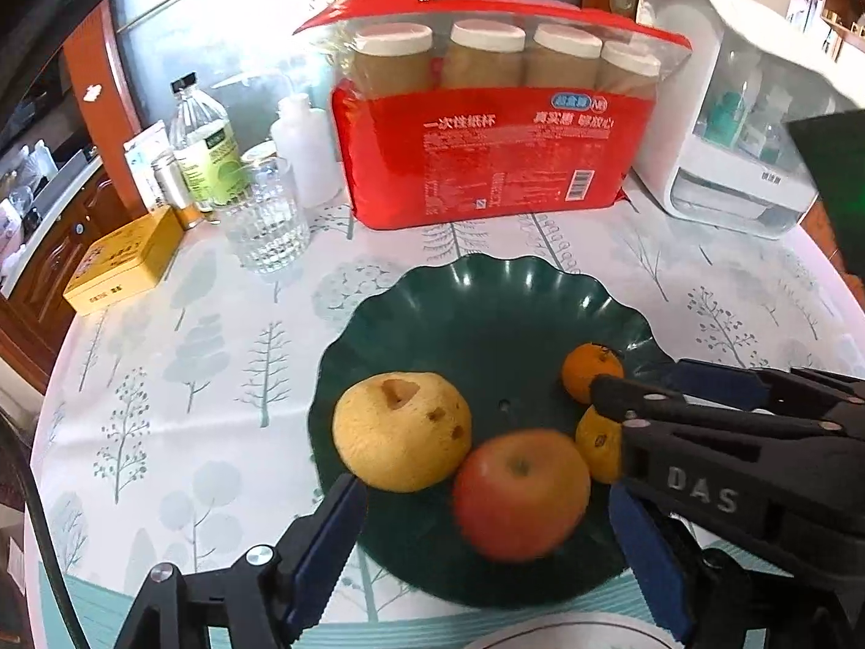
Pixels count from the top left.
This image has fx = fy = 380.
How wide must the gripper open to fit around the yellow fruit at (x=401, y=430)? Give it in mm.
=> 70 millimeters.
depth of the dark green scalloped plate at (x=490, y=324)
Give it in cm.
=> 26.9 centimeters.
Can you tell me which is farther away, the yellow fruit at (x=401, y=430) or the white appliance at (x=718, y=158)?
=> The white appliance.
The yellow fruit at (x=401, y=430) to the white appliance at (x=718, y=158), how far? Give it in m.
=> 0.390 meters.
